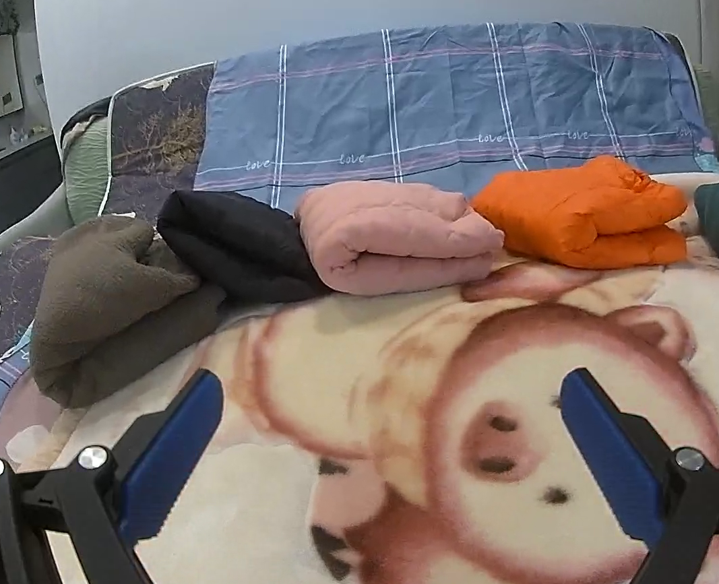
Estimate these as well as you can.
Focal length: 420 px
measured depth of point [598, 27] - 92 cm
lens-to-point [356, 3] distance - 105 cm
depth of point [360, 176] - 101 cm
nearer to lens (point [618, 1] / point [73, 69]) - point [618, 1]
depth reading for point [197, 113] - 112 cm
